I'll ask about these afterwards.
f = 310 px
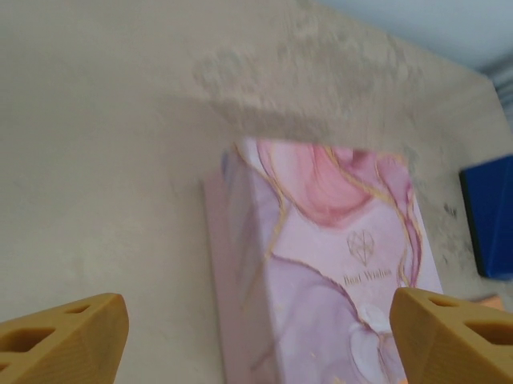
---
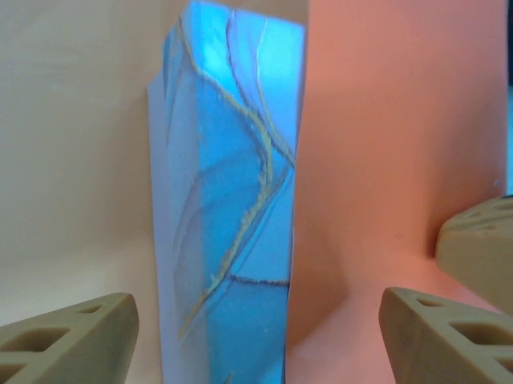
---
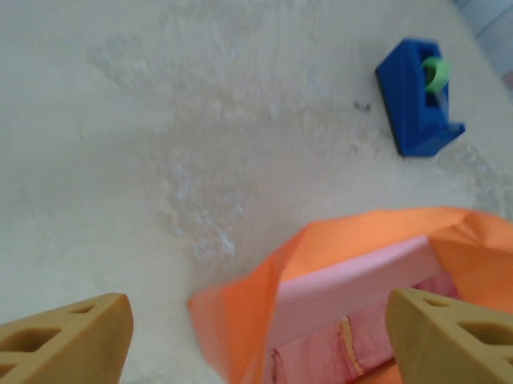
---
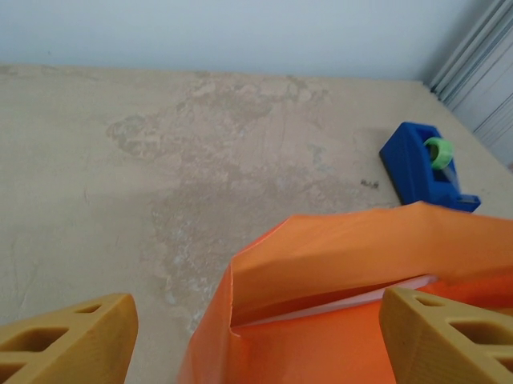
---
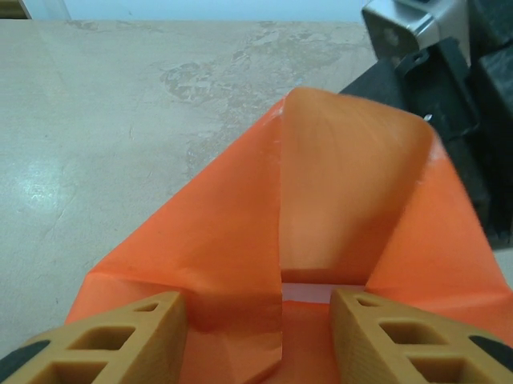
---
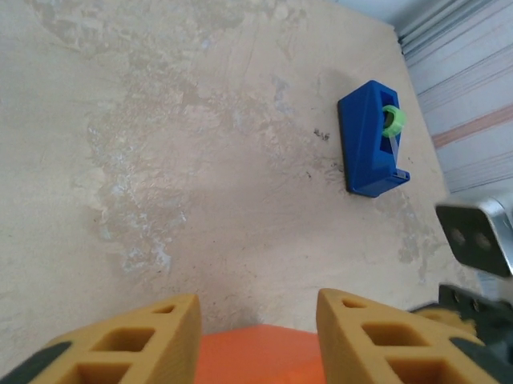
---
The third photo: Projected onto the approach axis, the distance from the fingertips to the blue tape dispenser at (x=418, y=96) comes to 14 inches.
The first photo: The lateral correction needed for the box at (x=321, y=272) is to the right.
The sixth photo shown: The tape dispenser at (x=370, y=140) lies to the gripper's right.
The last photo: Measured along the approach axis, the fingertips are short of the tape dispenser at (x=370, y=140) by 13 inches.
